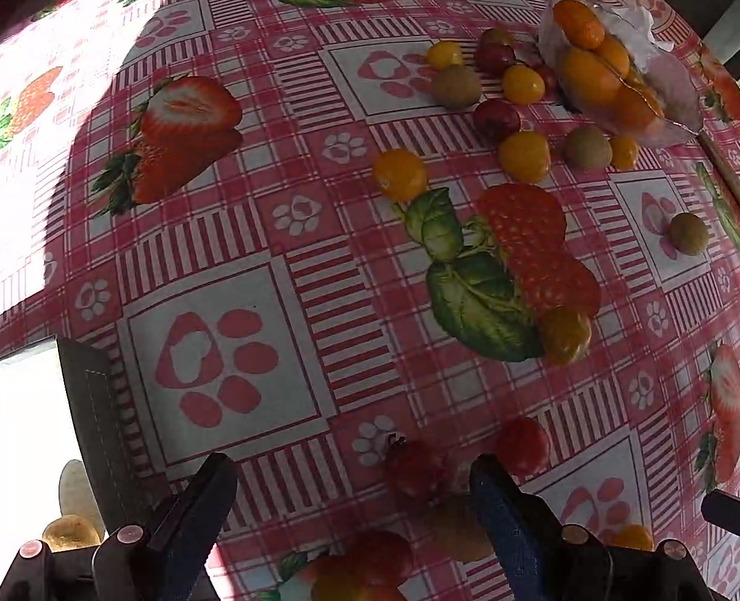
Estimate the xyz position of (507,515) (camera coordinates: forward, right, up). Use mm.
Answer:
(75, 34, -50)

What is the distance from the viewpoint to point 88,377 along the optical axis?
0.340 ft

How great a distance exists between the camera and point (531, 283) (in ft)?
0.50

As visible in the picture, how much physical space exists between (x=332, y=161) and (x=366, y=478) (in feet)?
0.42

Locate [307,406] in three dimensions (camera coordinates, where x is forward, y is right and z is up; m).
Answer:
(0.129, -0.022, -0.037)

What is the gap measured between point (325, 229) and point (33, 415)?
15.4 cm

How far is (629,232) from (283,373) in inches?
7.38

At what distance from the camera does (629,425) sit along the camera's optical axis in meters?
0.14

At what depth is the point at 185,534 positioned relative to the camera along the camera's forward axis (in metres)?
0.06

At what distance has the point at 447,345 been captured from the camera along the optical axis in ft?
0.46

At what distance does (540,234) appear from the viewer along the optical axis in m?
0.16

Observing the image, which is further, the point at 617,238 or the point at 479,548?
the point at 617,238

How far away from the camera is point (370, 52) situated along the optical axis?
0.600 feet

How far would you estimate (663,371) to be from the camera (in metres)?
0.15

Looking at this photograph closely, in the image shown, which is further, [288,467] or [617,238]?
[617,238]

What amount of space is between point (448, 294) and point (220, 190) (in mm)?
105

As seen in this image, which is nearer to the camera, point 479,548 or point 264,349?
point 479,548

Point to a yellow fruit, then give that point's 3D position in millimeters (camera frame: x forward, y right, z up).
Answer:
(71, 532), at (85, -111, -80)
